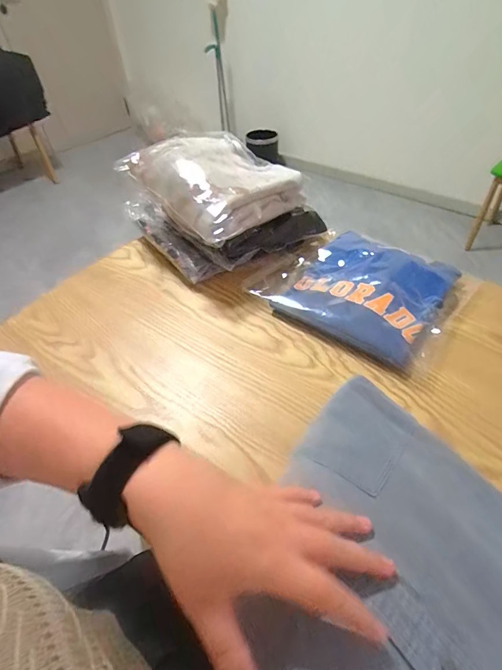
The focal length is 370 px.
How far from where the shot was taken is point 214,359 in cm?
50.6

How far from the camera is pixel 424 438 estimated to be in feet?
1.087

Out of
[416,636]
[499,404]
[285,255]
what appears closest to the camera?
[416,636]

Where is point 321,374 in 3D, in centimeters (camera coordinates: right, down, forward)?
(9.3, 5.2, 48.1)

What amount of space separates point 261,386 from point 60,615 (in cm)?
29.9

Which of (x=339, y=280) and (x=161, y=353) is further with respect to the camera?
(x=339, y=280)

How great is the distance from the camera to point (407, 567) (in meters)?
0.255

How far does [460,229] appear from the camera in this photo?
7.293 ft

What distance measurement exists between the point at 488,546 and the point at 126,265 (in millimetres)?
636

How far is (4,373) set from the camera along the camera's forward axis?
10.14 inches

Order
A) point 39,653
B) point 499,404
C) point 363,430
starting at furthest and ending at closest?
point 499,404 → point 363,430 → point 39,653

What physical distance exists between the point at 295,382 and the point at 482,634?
0.931ft

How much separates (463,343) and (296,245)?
0.311m

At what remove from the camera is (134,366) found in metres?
0.504

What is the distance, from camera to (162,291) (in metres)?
0.609

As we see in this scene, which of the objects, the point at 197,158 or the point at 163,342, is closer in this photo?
the point at 163,342

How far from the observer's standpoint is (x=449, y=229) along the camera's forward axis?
88.35 inches

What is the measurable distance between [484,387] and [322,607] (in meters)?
0.365

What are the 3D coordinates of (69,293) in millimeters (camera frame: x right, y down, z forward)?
(-302, -70, 613)

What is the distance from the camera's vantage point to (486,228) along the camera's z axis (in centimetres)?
214.0

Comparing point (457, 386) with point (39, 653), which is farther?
point (457, 386)

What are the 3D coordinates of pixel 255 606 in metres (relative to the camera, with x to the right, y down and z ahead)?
(0.003, 0.172, 0.233)

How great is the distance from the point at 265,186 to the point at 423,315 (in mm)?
311
